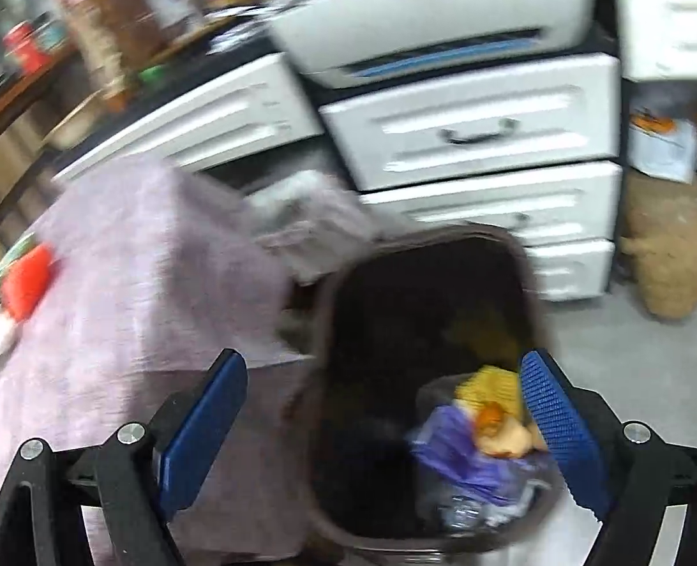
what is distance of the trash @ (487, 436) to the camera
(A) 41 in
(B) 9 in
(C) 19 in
C
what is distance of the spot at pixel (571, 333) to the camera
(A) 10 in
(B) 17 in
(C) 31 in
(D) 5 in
C
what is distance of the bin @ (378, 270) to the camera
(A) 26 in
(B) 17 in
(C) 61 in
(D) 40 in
B
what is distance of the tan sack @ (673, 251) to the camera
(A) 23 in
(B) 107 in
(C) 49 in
A
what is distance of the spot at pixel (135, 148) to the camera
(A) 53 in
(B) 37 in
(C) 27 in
C
